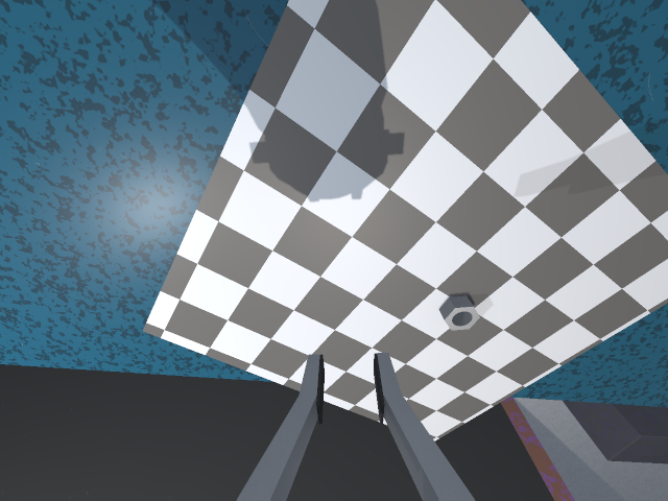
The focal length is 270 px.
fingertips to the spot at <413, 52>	4 centimeters to the right, then 14 centimeters up, then 13 centimeters forward
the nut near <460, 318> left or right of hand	right
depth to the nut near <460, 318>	29 centimeters
